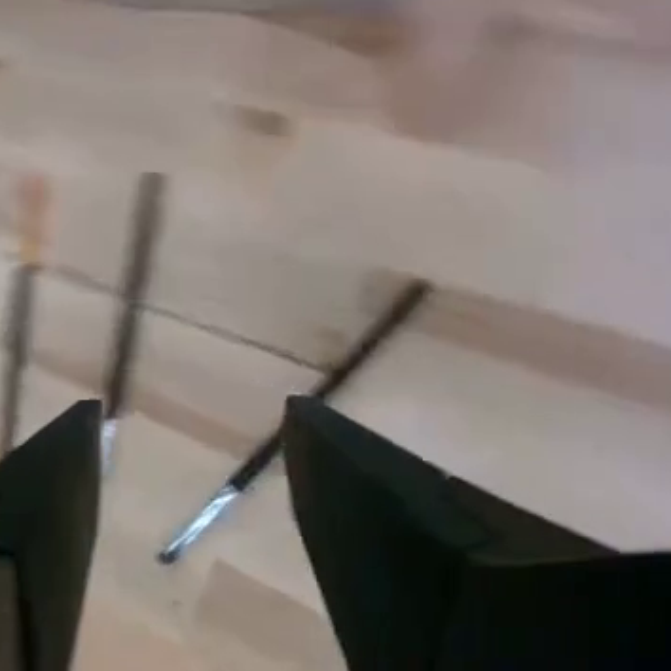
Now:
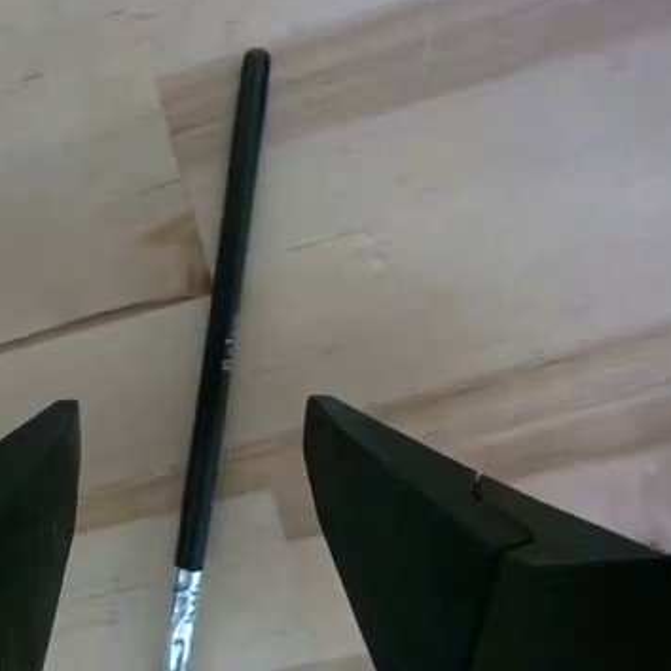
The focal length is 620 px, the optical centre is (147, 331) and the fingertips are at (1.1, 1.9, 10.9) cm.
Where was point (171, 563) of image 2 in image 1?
[223, 482]
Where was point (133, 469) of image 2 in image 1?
[235, 423]
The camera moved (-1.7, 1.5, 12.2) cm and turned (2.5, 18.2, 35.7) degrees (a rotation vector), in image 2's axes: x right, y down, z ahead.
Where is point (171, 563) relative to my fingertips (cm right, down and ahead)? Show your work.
Same point in image 1: (223, 482)
Lens distortion: small
Corrected for the turn = (223, 482) rotated by (-2.5, -18.2, -35.7) degrees = (120, 494)
Parallax in y = 494 - 563 = -69 px
Pixels from centre = 494 - 331 = 163 px
Depth = (focal length · move down - pixels from centre · move ahead) / parallax = (620 · 1.5 - 163 · 12.2) / (-69) = (930 - 1988.6) / (-69) = -1058.6 / (-69) = 15.3 cm
Right of the camera = (x - centre x) · depth / focal length = (171 - 147) · 15.3 / 620 = 0.6 cm
Down from the camera = (y - centre y) · depth / focal length = (563 - 331) · 15.3 / 620 = 5.7 cm
Offset = (right, down, depth) - fingertips = (0.6, 5.7, 15.3) - (1.1, 1.9, 10.9) = (-0.5, 3.8, 4.4) cm
Is that point where the fingertips would close? no
